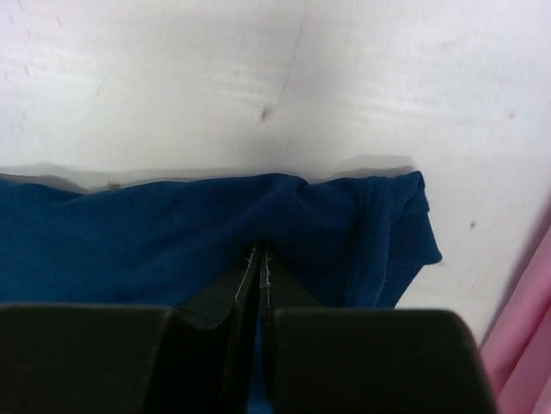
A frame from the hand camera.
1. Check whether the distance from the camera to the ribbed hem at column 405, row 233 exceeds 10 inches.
no
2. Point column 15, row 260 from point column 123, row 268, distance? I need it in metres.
Estimated: 0.050 metres.
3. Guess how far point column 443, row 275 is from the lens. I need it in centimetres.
That's 14.8 centimetres.
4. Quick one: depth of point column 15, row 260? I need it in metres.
Roughly 0.152 metres.
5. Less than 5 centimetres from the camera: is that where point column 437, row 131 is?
no
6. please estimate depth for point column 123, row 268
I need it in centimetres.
About 15.1 centimetres from the camera.
